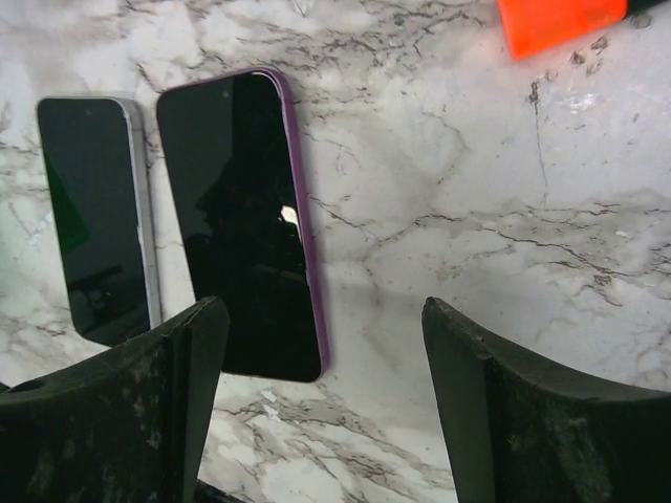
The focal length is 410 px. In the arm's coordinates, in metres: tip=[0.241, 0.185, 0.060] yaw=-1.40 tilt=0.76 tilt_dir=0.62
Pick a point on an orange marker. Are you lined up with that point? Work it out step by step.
Orange marker: at (537, 25)
Where the gripper would land if lowered vertically: (361, 279)
Offset right in the image ≈ 0.066 m
Offset up in the image ≈ 0.092 m
Image right, in the arm's axes = (cos(yaw), sin(yaw)) = (cos(-1.40), sin(-1.40)) = (0.170, -0.985)
Image up, in the arm's axes = (-sin(yaw), cos(yaw)) = (0.985, 0.170)
Move = offset right × image right + offset up × image up = 0.066 × (0.170, -0.985) + 0.092 × (0.985, 0.170) = (0.102, -0.049) m
Target = tip + move = (0.241, 0.185) + (0.102, -0.049) = (0.343, 0.136) m
Distance to move = √(0.102² + (-0.049)²) = 0.113 m
Lined up (within 0.02 m)? 0.113 ≥ 0.02, so no
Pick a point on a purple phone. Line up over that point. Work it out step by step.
Purple phone: at (229, 131)
Where the gripper would land if lowered vertically: (361, 279)
Offset right in the image ≈ -0.057 m
Offset up in the image ≈ 0.067 m
Image right, in the arm's axes = (cos(yaw), sin(yaw)) = (cos(-1.40), sin(-1.40)) = (0.170, -0.985)
Image up, in the arm's axes = (-sin(yaw), cos(yaw)) = (0.985, 0.170)
Move = offset right × image right + offset up × image up = -0.057 × (0.170, -0.985) + 0.067 × (0.985, 0.170) = (0.056, 0.068) m
Target = tip + move = (0.241, 0.185) + (0.056, 0.068) = (0.297, 0.253) m
Distance to move = √(0.056² + 0.068²) = 0.088 m
Lined up to begin with (within 0.02 m)? 0.088 ≥ 0.02, so no
